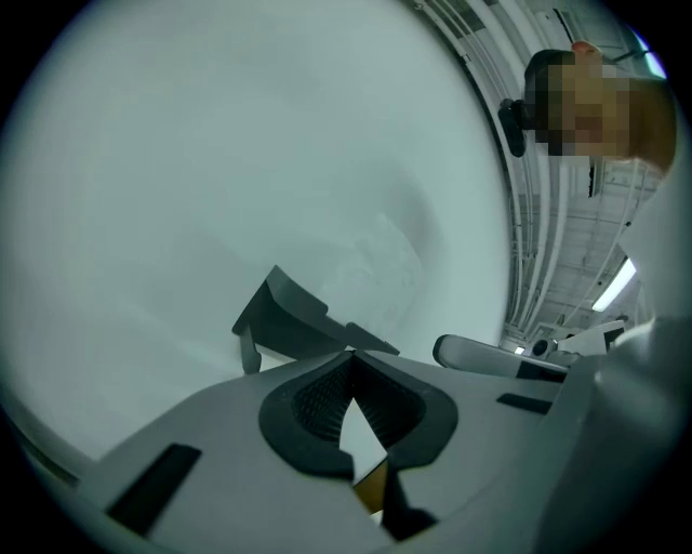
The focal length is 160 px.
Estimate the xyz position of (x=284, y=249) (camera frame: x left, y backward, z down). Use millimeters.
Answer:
(74, -183, -31)

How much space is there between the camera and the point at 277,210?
0.170 metres

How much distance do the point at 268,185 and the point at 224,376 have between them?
24.4 cm

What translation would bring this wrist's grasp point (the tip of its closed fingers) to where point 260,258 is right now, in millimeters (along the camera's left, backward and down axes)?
(106, -60, -73)

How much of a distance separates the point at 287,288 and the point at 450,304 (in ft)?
1.658

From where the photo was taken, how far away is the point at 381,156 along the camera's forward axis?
0.231 m

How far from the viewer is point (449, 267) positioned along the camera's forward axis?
1.344 ft

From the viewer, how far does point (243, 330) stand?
6.71 inches

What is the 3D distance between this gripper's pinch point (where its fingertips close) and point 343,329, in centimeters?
3.1

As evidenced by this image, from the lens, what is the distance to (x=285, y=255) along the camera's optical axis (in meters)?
0.185

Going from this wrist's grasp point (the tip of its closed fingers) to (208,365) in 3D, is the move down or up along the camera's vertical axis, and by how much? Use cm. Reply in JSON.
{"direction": "down", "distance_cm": 5.8}

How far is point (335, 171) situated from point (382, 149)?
0.106 meters

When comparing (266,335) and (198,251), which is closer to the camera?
(198,251)

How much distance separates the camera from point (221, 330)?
157 mm

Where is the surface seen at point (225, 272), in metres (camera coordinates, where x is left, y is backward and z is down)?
(0.132, -0.152, -0.004)

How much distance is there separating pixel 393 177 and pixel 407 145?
0.093 m

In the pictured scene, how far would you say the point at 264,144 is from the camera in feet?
0.474

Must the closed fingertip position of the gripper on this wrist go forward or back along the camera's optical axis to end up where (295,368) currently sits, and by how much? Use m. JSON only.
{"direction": "back", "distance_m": 0.029}

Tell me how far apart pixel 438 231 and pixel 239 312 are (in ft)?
1.357

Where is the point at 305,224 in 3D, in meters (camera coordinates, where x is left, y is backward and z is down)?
(0.052, -0.191, -0.063)

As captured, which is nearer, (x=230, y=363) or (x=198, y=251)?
(x=198, y=251)

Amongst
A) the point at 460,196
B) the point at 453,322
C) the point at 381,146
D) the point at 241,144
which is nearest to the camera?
the point at 241,144

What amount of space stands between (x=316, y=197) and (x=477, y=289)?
74.5 centimetres

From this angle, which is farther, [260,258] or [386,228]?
[386,228]

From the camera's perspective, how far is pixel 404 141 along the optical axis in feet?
0.830

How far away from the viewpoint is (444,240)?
0.374m

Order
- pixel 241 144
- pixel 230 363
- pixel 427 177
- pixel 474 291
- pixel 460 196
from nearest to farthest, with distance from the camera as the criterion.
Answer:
1. pixel 241 144
2. pixel 230 363
3. pixel 427 177
4. pixel 460 196
5. pixel 474 291
